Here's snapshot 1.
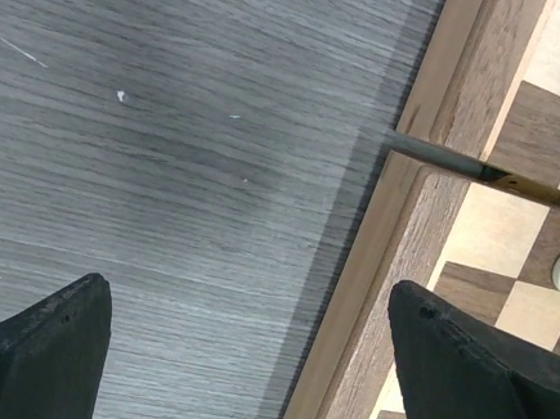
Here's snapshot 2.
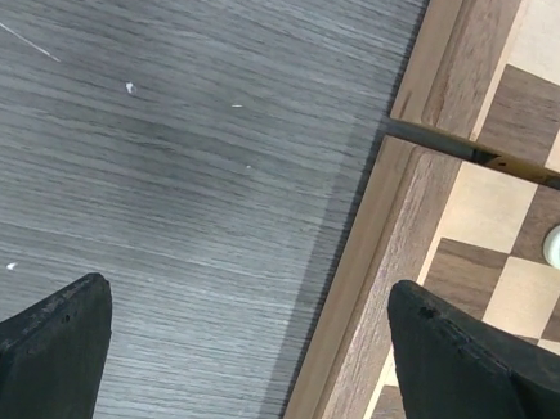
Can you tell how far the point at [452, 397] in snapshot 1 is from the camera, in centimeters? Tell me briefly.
10.1 centimeters.
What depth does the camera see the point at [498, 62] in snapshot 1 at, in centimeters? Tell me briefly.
About 17.3 centimeters from the camera.
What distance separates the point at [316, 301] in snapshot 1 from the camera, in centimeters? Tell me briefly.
Depth: 21.0 centimeters.
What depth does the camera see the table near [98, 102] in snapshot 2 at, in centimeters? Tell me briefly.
Maybe 18.0 centimeters.
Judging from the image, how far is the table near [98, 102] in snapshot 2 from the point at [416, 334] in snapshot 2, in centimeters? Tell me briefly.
Close to 12.3 centimeters.
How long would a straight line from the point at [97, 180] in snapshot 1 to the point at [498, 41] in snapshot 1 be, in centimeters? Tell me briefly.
They're about 13.2 centimeters apart.
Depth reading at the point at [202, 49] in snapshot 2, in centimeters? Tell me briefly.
The point at [202, 49] in snapshot 2 sits about 18.5 centimeters away.
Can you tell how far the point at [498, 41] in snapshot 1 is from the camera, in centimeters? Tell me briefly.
It's 17.2 centimeters away.
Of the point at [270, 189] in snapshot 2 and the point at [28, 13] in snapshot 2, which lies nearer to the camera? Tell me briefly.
Should be the point at [28, 13] in snapshot 2.
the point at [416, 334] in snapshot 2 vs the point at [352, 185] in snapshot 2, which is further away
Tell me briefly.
The point at [352, 185] in snapshot 2 sits farther back.
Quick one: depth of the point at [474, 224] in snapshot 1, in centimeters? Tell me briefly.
Maybe 18.5 centimeters.
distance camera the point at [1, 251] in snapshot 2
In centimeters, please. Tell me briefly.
Depth: 18.2 centimeters.
